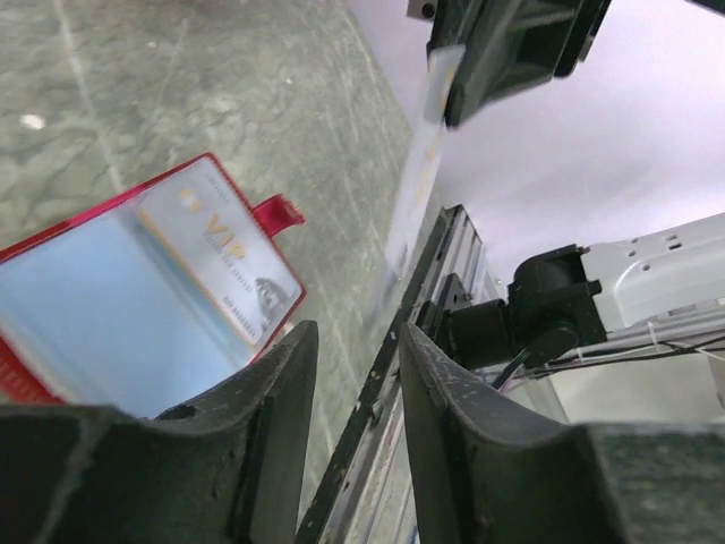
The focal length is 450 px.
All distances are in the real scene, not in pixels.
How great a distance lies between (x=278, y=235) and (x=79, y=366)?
0.502ft

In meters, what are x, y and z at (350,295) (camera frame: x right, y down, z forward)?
(-0.008, 0.015, 0.339)

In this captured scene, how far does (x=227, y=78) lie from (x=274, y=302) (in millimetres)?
161

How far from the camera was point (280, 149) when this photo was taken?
12.69 inches

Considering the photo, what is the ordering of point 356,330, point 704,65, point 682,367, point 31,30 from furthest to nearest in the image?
1. point 682,367
2. point 704,65
3. point 356,330
4. point 31,30

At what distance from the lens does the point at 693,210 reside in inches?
22.76

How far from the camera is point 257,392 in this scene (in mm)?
85

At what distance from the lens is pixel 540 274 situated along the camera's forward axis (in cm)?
39.0

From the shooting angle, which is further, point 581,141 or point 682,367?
point 682,367

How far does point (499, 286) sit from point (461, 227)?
12.8 centimetres

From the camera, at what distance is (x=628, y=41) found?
512mm

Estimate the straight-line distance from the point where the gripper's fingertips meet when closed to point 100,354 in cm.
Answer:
9.8

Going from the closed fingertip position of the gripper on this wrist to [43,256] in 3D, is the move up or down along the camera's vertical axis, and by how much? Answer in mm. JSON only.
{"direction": "up", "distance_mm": 25}

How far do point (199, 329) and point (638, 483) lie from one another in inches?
7.68

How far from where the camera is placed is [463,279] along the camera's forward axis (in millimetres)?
579

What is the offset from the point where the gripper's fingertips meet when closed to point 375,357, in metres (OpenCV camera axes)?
(0.010, 0.045, 0.192)

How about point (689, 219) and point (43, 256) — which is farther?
point (689, 219)

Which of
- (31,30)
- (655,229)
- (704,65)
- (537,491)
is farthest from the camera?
(655,229)

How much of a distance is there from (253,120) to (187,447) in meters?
0.302

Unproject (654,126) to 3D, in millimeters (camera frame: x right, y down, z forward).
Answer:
(364, -185, 546)

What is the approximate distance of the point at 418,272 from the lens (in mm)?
472

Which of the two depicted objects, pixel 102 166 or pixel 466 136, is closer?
pixel 102 166

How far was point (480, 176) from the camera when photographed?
655mm

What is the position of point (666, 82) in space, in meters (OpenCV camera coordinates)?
(0.361, -0.228, 0.518)

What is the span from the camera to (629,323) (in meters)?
0.356

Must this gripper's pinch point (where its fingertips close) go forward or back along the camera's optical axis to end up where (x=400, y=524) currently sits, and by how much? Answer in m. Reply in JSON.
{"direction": "back", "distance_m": 0.080}

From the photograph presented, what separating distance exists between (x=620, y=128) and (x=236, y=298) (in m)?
0.555
